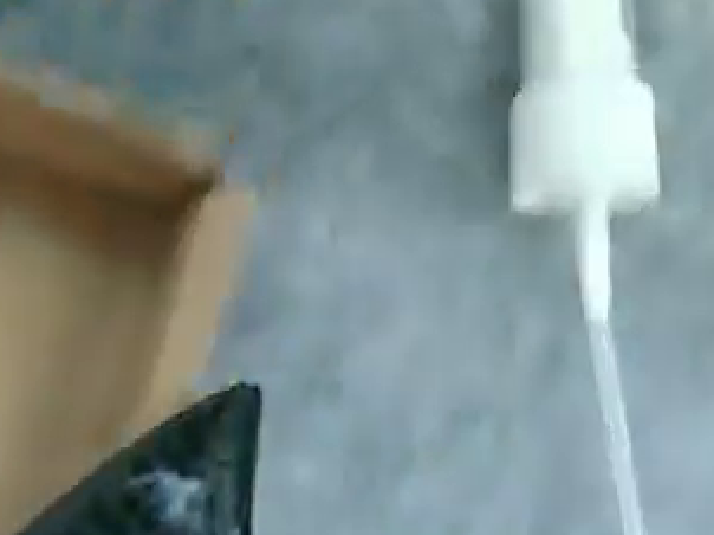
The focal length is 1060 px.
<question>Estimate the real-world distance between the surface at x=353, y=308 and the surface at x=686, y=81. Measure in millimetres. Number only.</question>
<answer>71</answer>
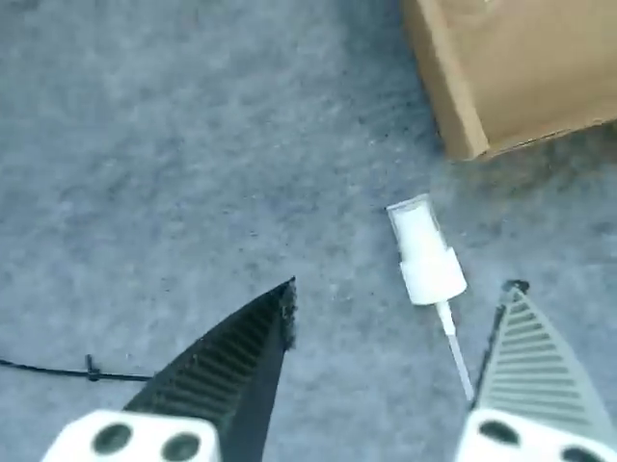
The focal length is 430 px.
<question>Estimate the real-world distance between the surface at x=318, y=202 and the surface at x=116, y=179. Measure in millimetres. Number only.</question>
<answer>90</answer>
